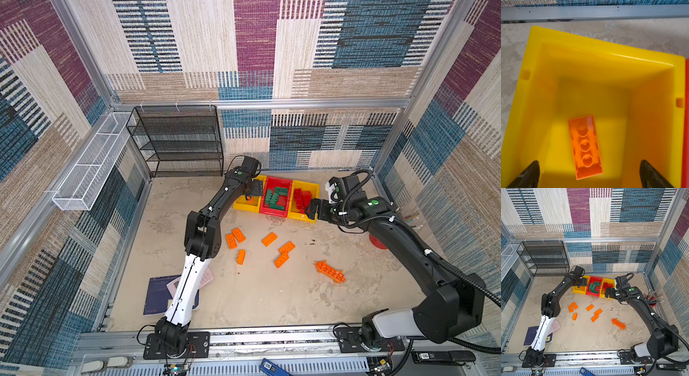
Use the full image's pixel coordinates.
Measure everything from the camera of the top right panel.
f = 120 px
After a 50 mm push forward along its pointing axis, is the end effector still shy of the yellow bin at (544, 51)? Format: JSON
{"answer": false}
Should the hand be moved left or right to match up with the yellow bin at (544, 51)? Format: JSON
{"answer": "left"}
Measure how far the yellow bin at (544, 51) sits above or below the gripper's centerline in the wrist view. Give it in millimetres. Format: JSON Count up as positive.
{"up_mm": 77}
